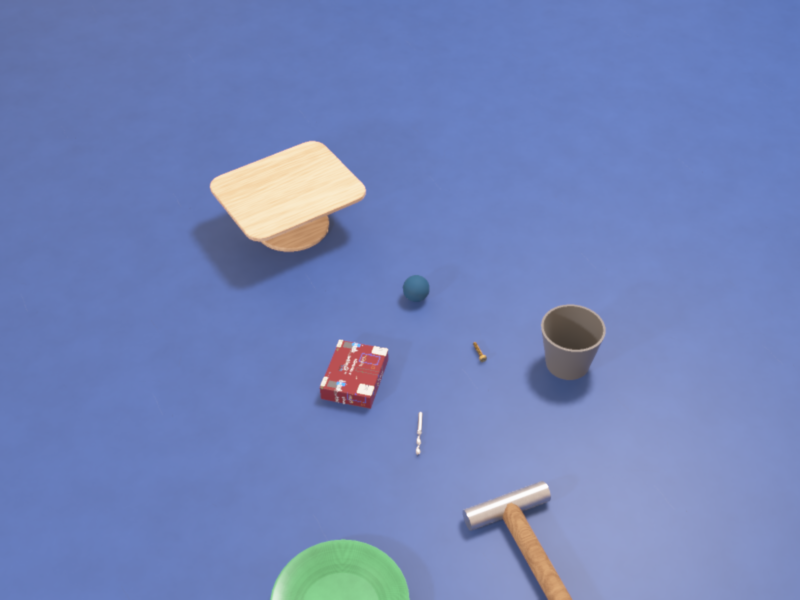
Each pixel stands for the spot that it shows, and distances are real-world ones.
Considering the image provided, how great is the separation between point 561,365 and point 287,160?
1.873 feet

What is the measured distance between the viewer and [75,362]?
4.792 ft

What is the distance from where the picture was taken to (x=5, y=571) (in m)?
1.229

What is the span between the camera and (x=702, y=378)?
142.1 cm

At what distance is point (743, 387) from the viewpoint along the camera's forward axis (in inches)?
55.47

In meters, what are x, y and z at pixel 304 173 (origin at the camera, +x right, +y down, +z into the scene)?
(-0.153, -0.203, 1.619)

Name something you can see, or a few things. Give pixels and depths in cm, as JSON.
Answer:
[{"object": "ball", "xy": [416, 288], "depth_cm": 150.5}, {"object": "hammer", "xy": [521, 532], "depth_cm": 122.7}]

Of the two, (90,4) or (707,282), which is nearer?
(707,282)

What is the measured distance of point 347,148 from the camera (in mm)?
1801

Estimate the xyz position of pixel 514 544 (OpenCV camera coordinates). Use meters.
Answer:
(0.141, 0.301, 1.243)

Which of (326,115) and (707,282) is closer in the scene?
(707,282)

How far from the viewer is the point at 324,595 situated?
119.5 centimetres

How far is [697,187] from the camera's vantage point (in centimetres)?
171.1

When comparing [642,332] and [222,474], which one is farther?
[642,332]

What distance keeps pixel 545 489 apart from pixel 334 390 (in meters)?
0.317

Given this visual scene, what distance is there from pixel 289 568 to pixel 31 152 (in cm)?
99.2

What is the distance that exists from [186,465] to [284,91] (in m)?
0.858

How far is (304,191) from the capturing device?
158.8cm
